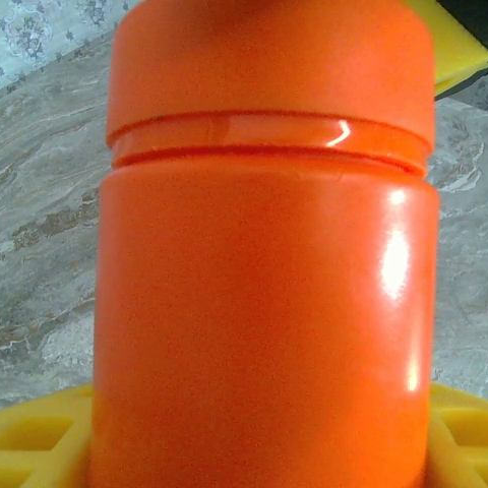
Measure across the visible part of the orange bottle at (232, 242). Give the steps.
Physical size ≈ 4.8 cm
Edge pixels: (100, 238), (435, 250)
Size in pixels = √((435 - 100)² + (250 - 238)²) = 335 px
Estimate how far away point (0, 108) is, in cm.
47.0
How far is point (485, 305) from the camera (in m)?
0.340
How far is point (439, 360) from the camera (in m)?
0.308
